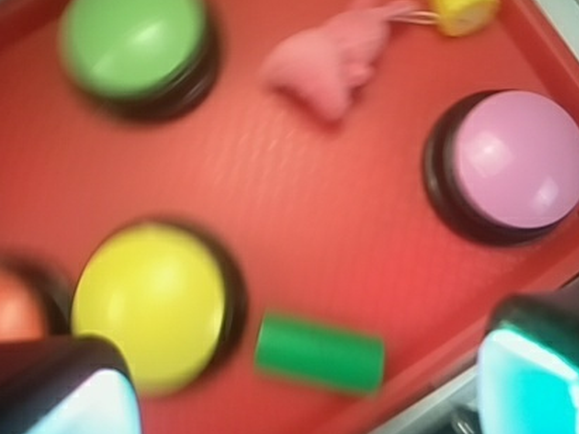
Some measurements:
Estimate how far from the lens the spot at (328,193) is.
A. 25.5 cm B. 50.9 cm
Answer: A. 25.5 cm
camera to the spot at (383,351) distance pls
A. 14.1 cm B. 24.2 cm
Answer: B. 24.2 cm
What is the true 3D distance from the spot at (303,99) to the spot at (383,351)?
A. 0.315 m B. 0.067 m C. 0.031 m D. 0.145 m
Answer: D. 0.145 m
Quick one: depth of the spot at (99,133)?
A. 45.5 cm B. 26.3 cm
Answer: B. 26.3 cm
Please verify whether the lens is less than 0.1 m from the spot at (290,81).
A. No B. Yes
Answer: A. No
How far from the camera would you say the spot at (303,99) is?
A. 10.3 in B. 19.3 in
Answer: A. 10.3 in
